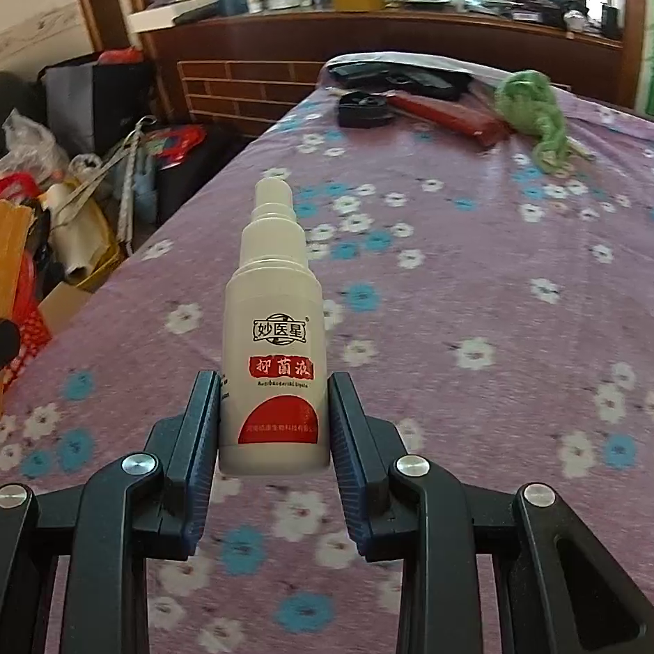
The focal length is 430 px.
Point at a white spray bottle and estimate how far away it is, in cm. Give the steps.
Pixel: (275, 349)
Opposite edges: (222, 325), (323, 325)
Apparent size = 323 − 222 = 101 px
Actual size ≈ 2.8 cm
Distance = focal length × actual size ÷ apparent size = 430 × 2.8 ÷ 101 = 11.9 cm
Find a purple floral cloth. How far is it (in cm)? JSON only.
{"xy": [556, 349], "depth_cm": 21.5}
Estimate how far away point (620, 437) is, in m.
0.16
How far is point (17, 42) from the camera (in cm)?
115.7
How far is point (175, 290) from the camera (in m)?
0.30
